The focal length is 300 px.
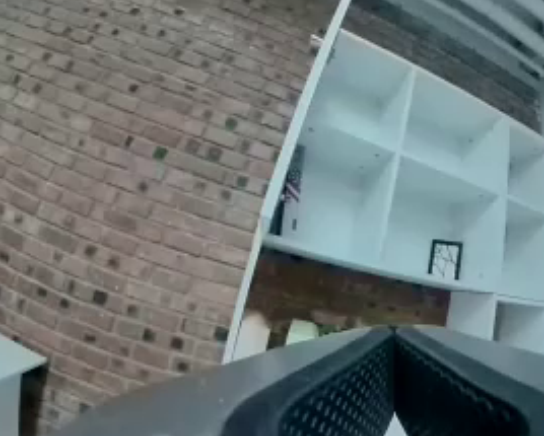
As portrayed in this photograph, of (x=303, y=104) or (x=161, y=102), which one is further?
(x=161, y=102)

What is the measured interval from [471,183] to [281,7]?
3.397ft

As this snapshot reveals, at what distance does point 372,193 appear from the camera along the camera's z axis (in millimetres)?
859

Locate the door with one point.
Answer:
[323, 82]

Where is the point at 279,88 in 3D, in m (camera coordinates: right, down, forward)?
(0.007, -0.464, 1.065)

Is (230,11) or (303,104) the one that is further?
(230,11)

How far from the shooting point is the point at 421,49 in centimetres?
118.9

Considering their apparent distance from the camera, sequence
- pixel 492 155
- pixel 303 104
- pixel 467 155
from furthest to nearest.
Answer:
pixel 467 155 > pixel 492 155 > pixel 303 104

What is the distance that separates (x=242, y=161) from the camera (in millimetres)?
1016

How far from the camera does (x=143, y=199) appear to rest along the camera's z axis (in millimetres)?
967

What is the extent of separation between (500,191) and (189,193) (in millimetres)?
994

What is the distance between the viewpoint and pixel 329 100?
100.3 centimetres

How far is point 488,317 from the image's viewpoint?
733 millimetres

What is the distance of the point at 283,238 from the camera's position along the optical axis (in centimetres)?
69.5

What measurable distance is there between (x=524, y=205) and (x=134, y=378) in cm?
133.9

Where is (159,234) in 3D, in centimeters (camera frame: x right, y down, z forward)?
(-33.7, 5.1, 96.1)

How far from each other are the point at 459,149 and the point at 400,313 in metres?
0.70

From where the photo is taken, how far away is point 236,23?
1.08m
